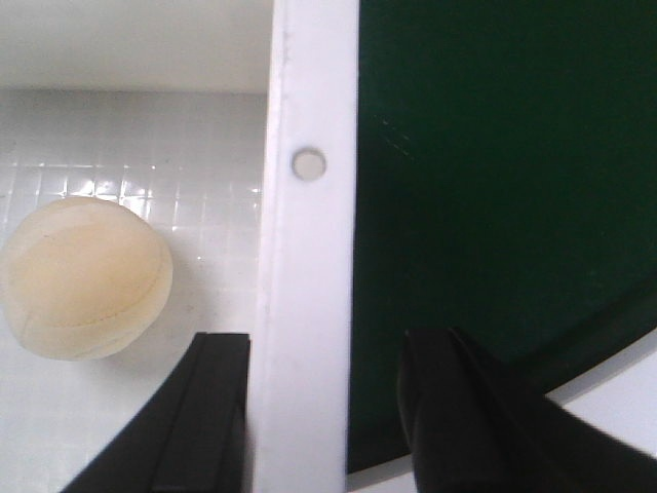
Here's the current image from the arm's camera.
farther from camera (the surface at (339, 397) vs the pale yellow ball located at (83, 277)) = pale yellow ball located at (83, 277)
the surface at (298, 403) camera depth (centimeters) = 8.7
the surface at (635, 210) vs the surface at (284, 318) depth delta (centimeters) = 23.2
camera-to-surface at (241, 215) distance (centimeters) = 31.5
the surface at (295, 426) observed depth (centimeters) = 8.6
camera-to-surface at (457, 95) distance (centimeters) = 35.6
